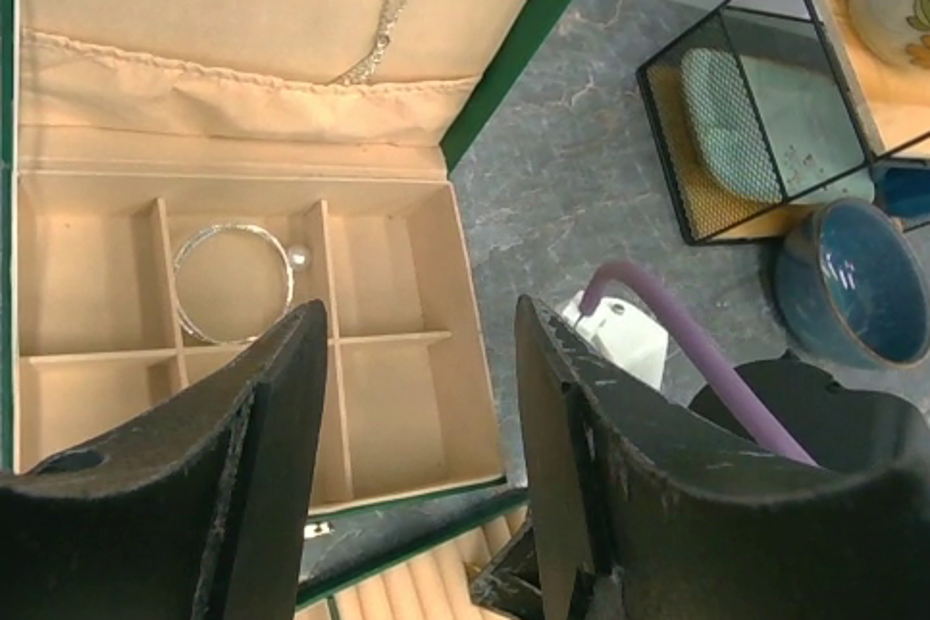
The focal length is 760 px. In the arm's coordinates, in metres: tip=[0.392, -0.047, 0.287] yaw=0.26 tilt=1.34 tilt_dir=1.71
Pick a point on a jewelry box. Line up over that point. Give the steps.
Jewelry box: pixel (272, 8)
Going straight down, the gripper lands at: (180, 471)
Offset right in the picture: about -0.009 m, ignoring height (the point only appears right of the landing spot because of the viewpoint)
Offset up in the picture: about 0.174 m
Picture right, in the arm's axes = (cos(yaw), sin(yaw)) = (cos(0.26), sin(0.26)) = (0.966, 0.257)
Picture up, in the arm's axes = (-sin(yaw), cos(yaw)) = (-0.257, 0.966)
Move = offset right * picture right + offset up * picture up = -0.009 * (0.966, 0.257) + 0.174 * (-0.257, 0.966) = (-0.053, 0.166) m
Goal = tip + move = (0.392, -0.047) + (-0.053, 0.166) = (0.339, 0.119) m
Length of the move = sqrt((-0.053)^2 + 0.166^2) = 0.174 m
Lined up before moving (within 0.02 m)? 0.174 >= 0.02, so no
